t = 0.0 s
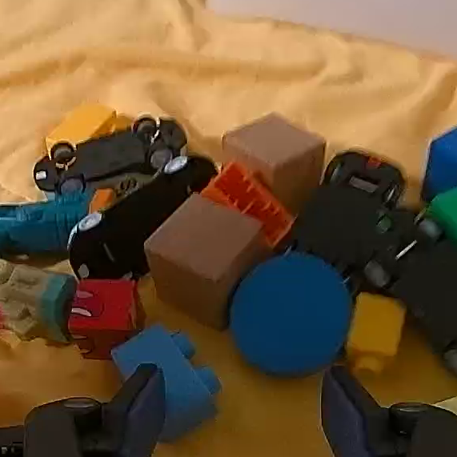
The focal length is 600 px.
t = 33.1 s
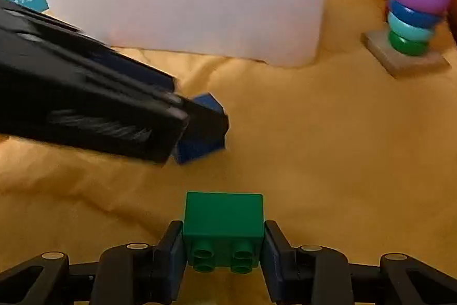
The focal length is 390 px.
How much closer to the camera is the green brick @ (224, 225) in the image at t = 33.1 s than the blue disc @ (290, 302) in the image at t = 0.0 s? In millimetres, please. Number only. 56
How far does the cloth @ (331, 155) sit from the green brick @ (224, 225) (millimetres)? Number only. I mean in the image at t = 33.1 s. 115
